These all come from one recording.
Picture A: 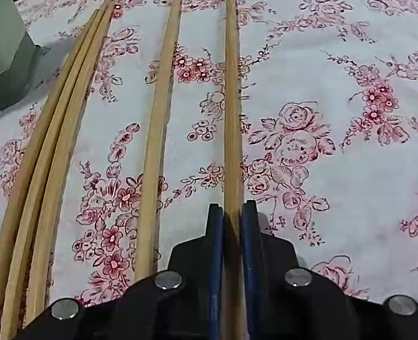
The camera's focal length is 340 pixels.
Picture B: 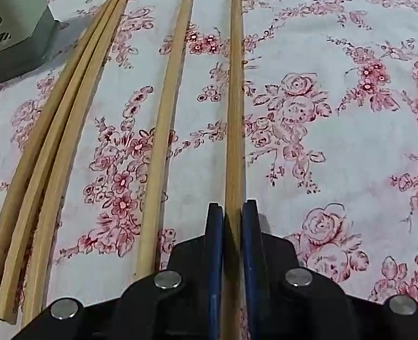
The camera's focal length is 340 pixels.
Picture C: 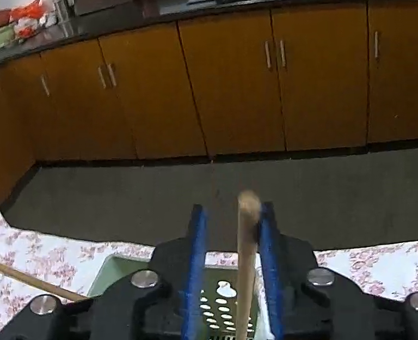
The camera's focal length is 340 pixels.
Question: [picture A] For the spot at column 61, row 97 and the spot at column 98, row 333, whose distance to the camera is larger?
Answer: Depth comparison of the spot at column 61, row 97 and the spot at column 98, row 333: the farther is the spot at column 61, row 97.

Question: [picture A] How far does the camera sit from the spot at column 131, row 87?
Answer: The spot at column 131, row 87 appears at a camera distance of 18.4 cm.

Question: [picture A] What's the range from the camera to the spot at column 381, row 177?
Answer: Along the camera's viewing axis, the spot at column 381, row 177 is 13.2 cm out.

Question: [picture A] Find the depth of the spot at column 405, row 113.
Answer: The picture puts the spot at column 405, row 113 at a depth of 14.6 cm.

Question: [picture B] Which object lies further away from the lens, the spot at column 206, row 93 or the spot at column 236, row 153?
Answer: Comparing the spot at column 236, row 153 and the spot at column 206, row 93, the more distant object is the spot at column 206, row 93.

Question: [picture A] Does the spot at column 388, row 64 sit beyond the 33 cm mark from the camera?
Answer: no

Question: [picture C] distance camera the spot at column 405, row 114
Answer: Relative to the camera, the spot at column 405, row 114 sits at a depth of 130.6 cm.

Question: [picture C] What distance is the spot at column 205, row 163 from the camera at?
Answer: The depth of the spot at column 205, row 163 is 170.3 cm.

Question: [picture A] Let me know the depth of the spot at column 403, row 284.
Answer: From the lens, the spot at column 403, row 284 is about 10.8 cm away.

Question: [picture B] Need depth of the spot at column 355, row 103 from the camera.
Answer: From the lens, the spot at column 355, row 103 is about 15.7 cm away.

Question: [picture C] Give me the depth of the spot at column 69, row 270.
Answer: From where the picture was taken, the spot at column 69, row 270 is about 46.1 cm away.

